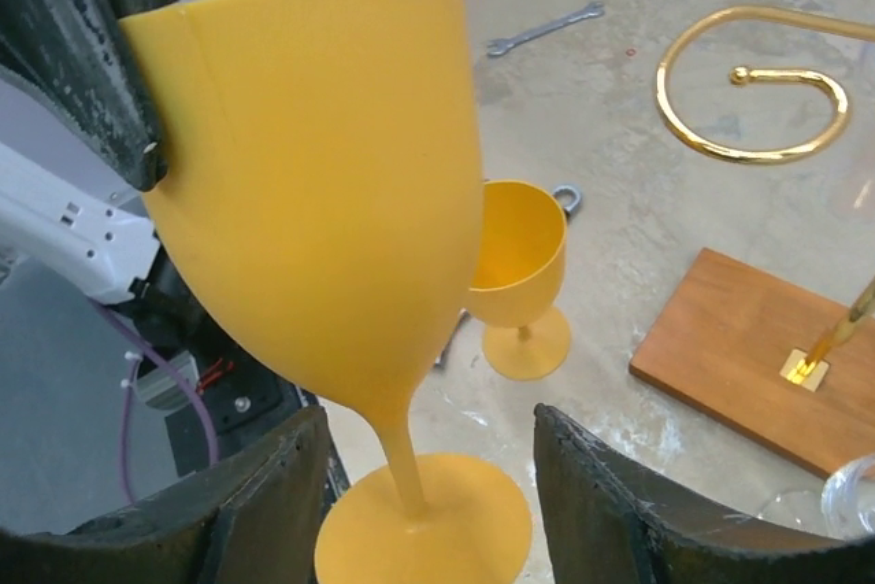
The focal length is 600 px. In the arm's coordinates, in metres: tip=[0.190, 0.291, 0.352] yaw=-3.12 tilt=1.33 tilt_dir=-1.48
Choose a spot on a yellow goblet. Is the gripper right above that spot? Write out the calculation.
Yellow goblet: at (511, 262)
Where the gripper would land: (480, 482)
Error right in the picture ~ 0.000 m
Error up in the picture ~ 0.184 m
Picture right, in the arm's axes = (cos(yaw), sin(yaw)) = (cos(-3.12), sin(-3.12)) = (-1.000, -0.022)
Picture up, in the arm's axes = (-sin(yaw), cos(yaw)) = (0.022, -1.000)
Move = error right * picture right + error up * picture up = 0.000 * (-1.000, -0.022) + 0.184 * (0.022, -1.000) = (0.004, -0.184) m
Target = tip + move = (0.190, 0.291) + (0.004, -0.184) = (0.194, 0.107) m
Length of the move = sqrt(0.004**2 + (-0.184)**2) = 0.184 m
Lined up (within 0.02 m)? 0.184 >= 0.02, so no
